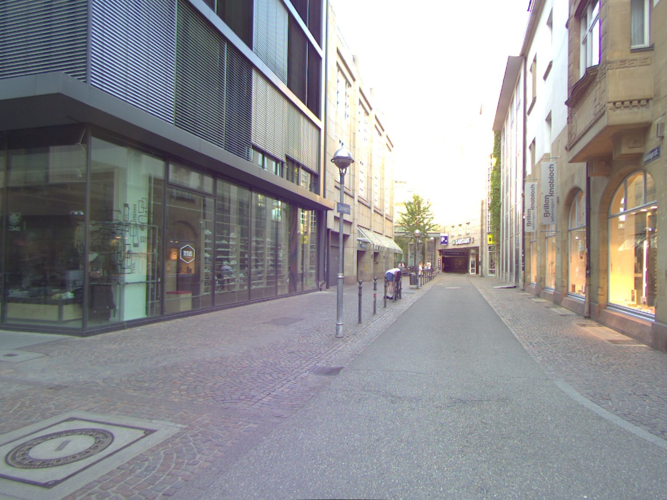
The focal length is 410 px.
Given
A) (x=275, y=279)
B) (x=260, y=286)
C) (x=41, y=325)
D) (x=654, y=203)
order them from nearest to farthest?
(x=654, y=203)
(x=41, y=325)
(x=275, y=279)
(x=260, y=286)

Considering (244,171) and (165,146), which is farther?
(244,171)

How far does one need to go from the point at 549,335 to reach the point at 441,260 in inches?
2178

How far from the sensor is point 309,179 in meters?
19.2

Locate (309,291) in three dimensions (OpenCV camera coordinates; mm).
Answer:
(-1008, 1722, 17628)

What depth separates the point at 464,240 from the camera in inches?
1904

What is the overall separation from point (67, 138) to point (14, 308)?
3.63 meters

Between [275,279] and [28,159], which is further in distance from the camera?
[275,279]

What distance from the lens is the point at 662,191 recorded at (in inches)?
266

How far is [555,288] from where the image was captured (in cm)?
1422

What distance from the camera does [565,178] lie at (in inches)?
510

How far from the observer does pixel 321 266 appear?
20.3 m

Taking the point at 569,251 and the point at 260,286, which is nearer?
the point at 569,251

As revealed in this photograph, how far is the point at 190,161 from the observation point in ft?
35.1

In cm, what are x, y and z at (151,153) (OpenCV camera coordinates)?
(-434, -220, 991)

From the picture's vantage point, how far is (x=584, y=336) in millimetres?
7828

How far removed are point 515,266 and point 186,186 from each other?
1969 centimetres

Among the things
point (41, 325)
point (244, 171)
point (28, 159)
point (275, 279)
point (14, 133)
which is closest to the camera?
point (41, 325)

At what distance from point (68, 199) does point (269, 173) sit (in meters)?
6.51

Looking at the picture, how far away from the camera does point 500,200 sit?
32546 millimetres

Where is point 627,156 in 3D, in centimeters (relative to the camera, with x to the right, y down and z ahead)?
(591, -180, 813)

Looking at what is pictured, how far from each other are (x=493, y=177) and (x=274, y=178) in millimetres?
26853

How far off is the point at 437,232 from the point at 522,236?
33297 millimetres
